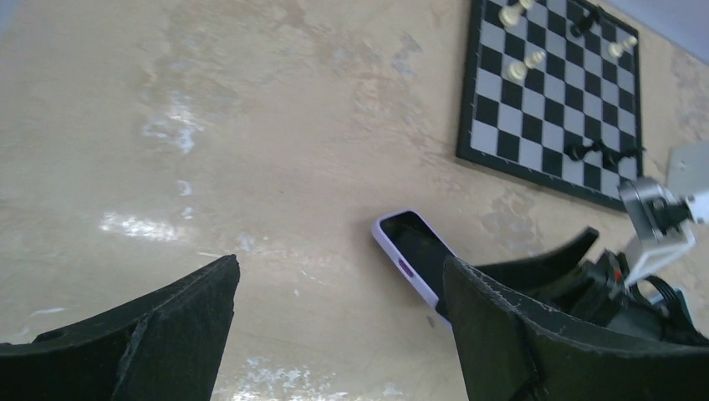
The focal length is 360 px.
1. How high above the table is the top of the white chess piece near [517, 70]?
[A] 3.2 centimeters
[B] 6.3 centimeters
A
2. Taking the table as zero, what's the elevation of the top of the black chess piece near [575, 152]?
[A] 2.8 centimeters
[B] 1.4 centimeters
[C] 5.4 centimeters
C
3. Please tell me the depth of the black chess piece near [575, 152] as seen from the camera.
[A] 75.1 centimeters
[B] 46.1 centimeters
B
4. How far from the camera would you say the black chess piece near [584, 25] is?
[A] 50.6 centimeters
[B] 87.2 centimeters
A
